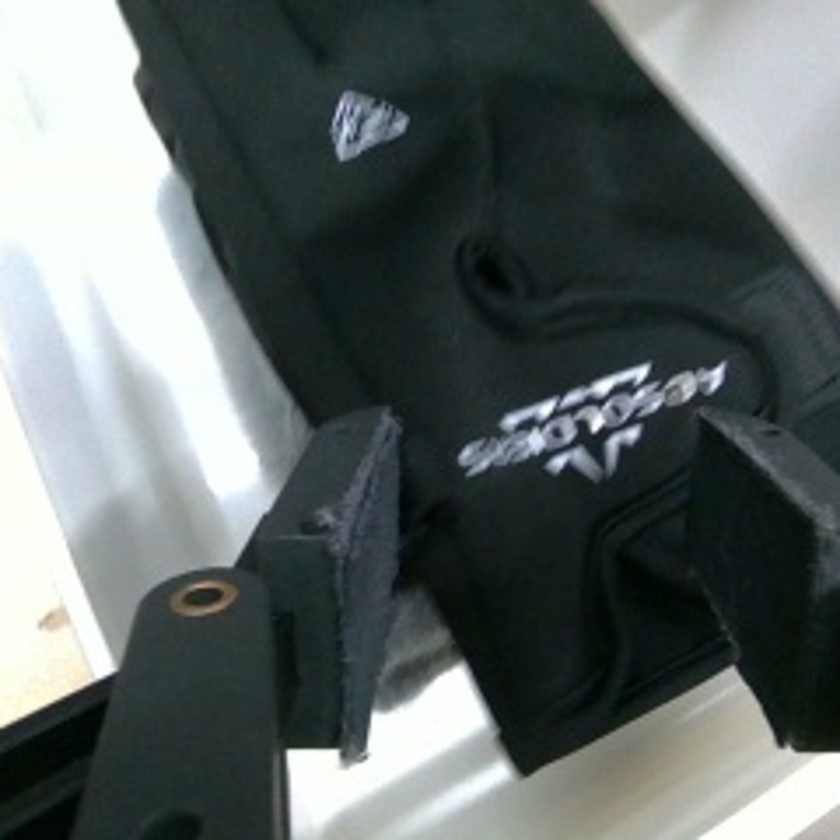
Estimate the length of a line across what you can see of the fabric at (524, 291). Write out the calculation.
Actual size ≈ 9.3 cm
Endpoints: (315, 418), (725, 170)
Size in the image = √((725 - 315)² + (418 - 170)²) = 479 px
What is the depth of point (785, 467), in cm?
8.1
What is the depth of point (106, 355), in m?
0.207
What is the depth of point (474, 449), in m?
0.125
